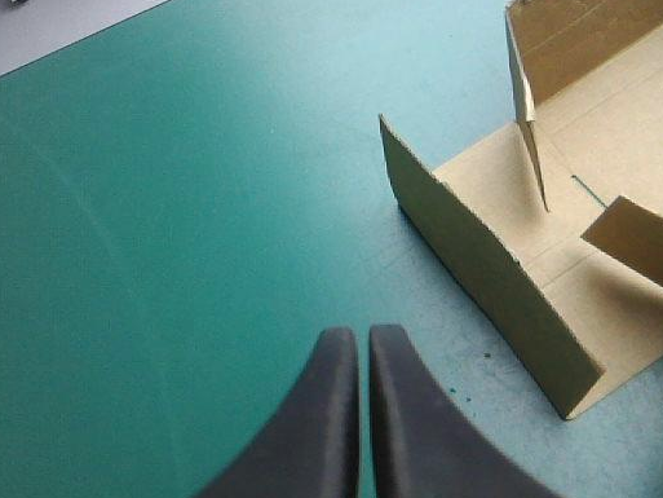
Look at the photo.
**Question:** hey which is further back, the point at (455, 344) or the point at (195, 171)
**Answer:** The point at (195, 171)

**Question:** For my depth test, please say which of the point at (624, 84) and the point at (277, 60) is the farther object.
**Answer:** The point at (277, 60)

**Question:** Checking: how far is the point at (409, 277) from the point at (455, 344), in cm?
**Answer:** Approximately 5.3 centimetres

**Question:** Please compute the straight-line distance between the point at (624, 84) and the point at (277, 60). (Unit: cm)
**Answer:** Approximately 26.8 centimetres

**Question:** The point at (481, 406) — depth, in cm?
**Answer:** Approximately 37.4 centimetres

**Question:** How far are the point at (481, 406) and the point at (195, 171) from each other, in cm?
**Answer:** Approximately 27.2 centimetres

